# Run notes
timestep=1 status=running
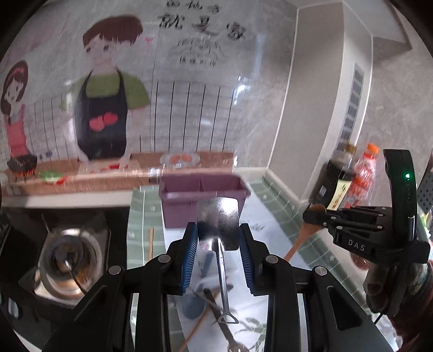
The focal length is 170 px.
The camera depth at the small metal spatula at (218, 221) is 127 millimeters.
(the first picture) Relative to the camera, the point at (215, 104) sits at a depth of 417 millimeters.
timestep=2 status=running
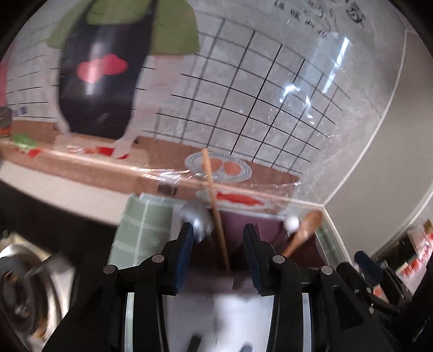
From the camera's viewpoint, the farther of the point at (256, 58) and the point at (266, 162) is the point at (266, 162).
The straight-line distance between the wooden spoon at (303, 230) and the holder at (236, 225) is 104 millimeters.
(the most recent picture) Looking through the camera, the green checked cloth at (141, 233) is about 232 millimeters away.
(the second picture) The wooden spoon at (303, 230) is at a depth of 211 millimeters.
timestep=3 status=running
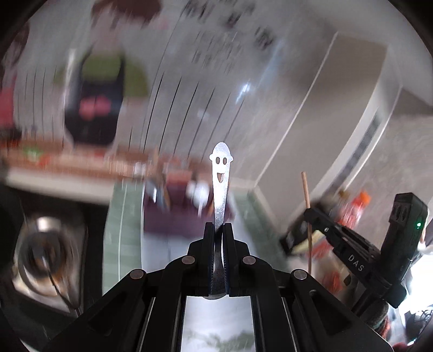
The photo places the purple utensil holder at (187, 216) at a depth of 317 millimeters.
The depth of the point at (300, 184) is 419 millimeters.
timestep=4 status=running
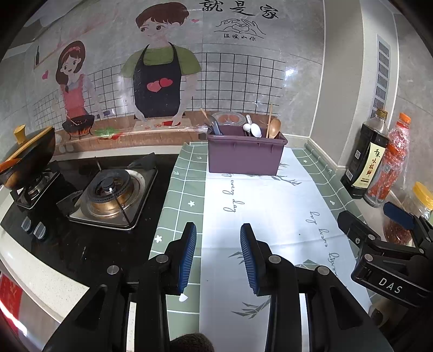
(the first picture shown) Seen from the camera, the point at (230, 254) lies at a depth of 333 millimeters.
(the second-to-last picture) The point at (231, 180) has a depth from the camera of 560 millimeters.
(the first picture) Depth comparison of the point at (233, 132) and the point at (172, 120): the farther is the point at (233, 132).
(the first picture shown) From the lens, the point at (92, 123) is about 330 millimeters away.
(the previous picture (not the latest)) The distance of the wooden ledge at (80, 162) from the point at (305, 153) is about 629 millimeters.
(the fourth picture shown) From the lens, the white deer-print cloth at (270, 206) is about 345 millimeters away.
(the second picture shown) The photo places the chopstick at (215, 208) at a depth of 188 millimeters.
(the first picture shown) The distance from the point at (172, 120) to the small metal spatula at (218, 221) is 361 millimeters.
